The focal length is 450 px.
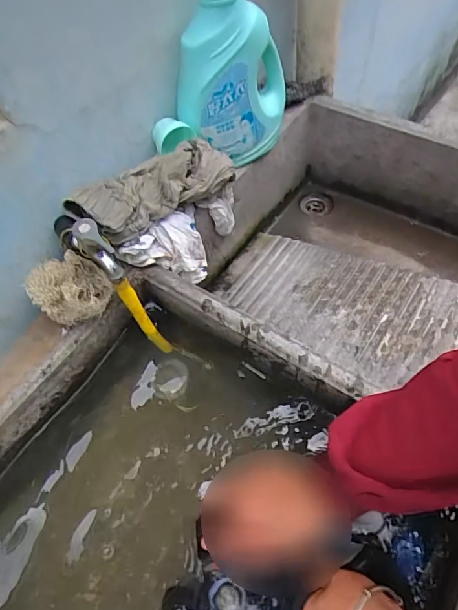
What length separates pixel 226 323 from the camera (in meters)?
0.583

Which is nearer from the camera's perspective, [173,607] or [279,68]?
[173,607]

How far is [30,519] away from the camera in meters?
0.537

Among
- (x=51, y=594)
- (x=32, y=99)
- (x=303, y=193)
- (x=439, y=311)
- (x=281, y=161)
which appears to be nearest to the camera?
(x=32, y=99)

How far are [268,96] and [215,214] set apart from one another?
0.655ft

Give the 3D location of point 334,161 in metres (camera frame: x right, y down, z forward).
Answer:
(0.204, -0.279, 0.878)

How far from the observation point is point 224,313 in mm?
586

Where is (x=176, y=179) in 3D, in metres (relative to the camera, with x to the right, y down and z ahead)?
(-0.071, -0.169, 0.607)

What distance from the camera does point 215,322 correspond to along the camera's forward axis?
0.591m

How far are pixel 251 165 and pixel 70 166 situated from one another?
290mm

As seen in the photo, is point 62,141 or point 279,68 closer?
point 62,141

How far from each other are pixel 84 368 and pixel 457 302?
1.728 feet

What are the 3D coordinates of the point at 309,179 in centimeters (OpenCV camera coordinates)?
(16.9, -26.4, 95.2)

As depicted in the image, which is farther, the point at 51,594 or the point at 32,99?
the point at 51,594

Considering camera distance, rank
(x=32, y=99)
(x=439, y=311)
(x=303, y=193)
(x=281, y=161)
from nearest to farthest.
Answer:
1. (x=32, y=99)
2. (x=439, y=311)
3. (x=281, y=161)
4. (x=303, y=193)

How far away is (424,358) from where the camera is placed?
1.980ft

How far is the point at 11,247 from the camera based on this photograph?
56.0 cm

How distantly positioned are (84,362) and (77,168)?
0.257 m

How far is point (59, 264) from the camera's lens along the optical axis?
1.882 ft

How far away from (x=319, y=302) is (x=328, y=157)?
1.101 feet

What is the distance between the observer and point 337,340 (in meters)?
0.652

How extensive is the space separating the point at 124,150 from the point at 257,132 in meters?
0.208

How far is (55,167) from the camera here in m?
0.565
